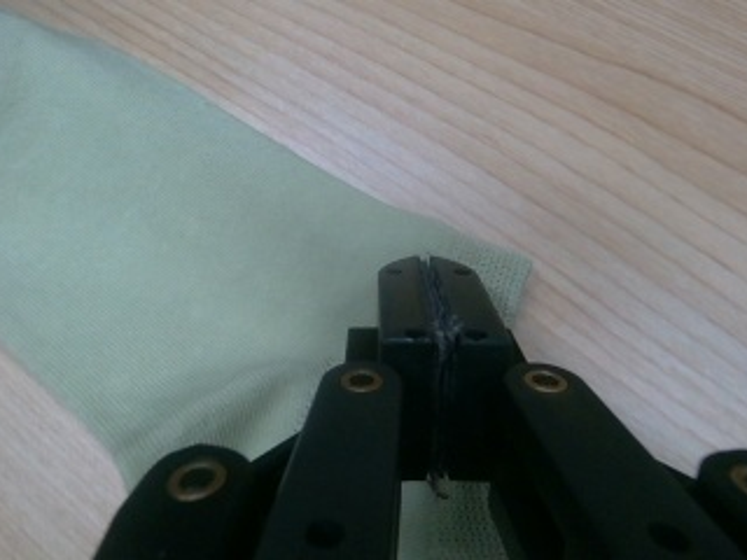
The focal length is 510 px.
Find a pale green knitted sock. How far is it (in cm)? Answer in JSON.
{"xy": [155, 253], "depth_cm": 11.8}
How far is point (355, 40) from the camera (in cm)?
14.3
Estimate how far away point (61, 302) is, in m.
0.116
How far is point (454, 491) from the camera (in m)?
0.083
